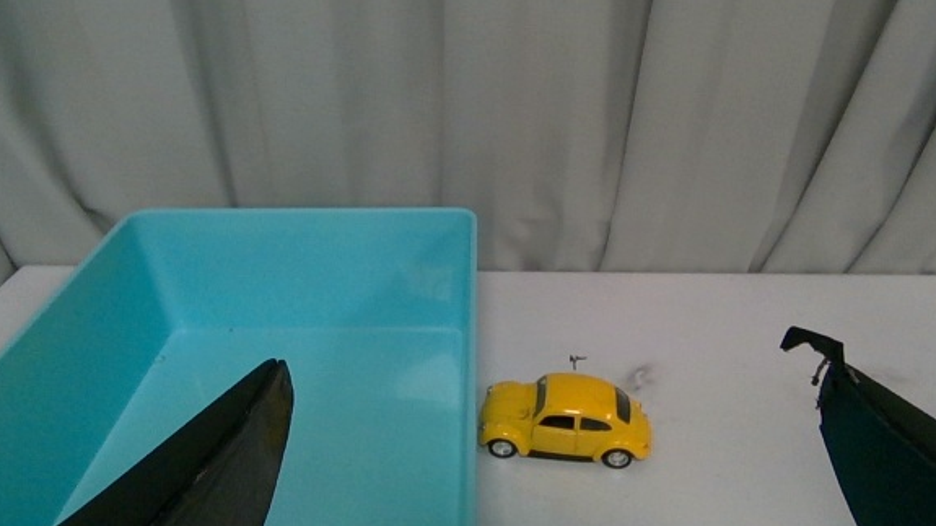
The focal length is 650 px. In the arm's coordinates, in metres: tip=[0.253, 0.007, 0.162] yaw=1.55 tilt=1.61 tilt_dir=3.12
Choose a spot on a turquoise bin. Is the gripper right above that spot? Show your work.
Turquoise bin: at (186, 298)
Where the gripper would land: below the picture
Error right in the picture ~ -0.225 m
Error up in the picture ~ 0.319 m
Picture right, in the arm's axes = (cos(yaw), sin(yaw)) = (cos(1.55), sin(1.55)) = (0.021, 1.000)
Picture up, in the arm's axes = (-sin(yaw), cos(yaw)) = (-1.000, 0.021)
Move = error right * picture right + error up * picture up = -0.225 * (0.021, 1.000) + 0.319 * (-1.000, 0.021) = (-0.324, -0.218) m
Target = tip + move = (0.253, 0.007) + (-0.324, -0.218) = (-0.071, -0.211) m
Distance to move = sqrt((-0.324)**2 + (-0.218)**2) = 0.391 m
Lined up (within 0.02 m)? 0.391 >= 0.02, so no
